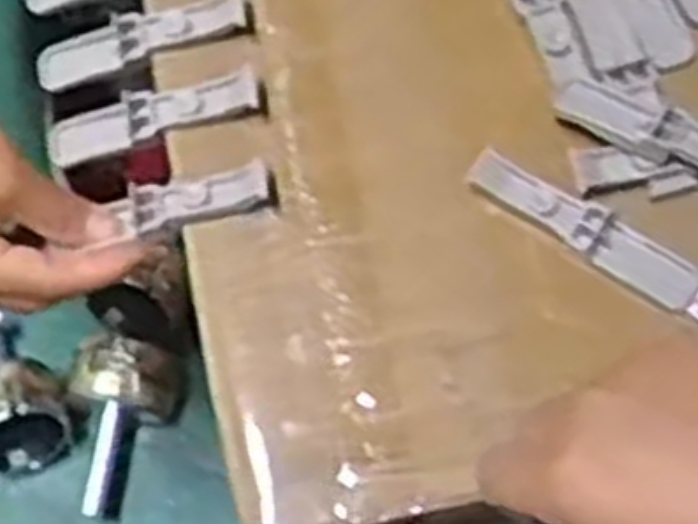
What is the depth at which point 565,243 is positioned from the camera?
544mm

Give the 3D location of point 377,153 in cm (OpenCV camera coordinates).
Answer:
(1.2, -4.6, 57.0)

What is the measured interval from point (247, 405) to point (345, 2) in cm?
18.9

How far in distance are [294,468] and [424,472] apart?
1.98 inches

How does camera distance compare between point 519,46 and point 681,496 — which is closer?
point 681,496

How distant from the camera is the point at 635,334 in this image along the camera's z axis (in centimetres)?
53.4

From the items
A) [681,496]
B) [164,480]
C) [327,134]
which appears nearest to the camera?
[681,496]

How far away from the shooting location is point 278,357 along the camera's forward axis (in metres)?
0.535

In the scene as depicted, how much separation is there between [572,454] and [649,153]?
0.176m

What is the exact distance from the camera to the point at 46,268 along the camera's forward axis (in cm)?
53.4

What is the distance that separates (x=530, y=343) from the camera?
534 millimetres

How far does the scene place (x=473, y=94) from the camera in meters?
0.574

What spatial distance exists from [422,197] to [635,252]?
0.294 ft

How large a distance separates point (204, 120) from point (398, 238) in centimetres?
9.7

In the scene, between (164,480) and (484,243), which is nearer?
(484,243)

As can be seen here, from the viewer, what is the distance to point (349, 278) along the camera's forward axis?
0.550 meters

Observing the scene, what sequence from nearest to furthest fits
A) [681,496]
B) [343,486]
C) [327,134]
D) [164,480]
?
[681,496], [343,486], [327,134], [164,480]

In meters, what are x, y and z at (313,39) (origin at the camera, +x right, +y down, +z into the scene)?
(-0.016, -0.099, 0.590)

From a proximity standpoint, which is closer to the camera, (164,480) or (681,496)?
(681,496)

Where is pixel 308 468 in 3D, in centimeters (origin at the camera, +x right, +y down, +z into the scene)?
(-1.6, 8.0, 51.8)

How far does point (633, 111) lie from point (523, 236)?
7.0 cm

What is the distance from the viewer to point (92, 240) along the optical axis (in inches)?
21.86

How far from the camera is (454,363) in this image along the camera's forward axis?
53.2 cm
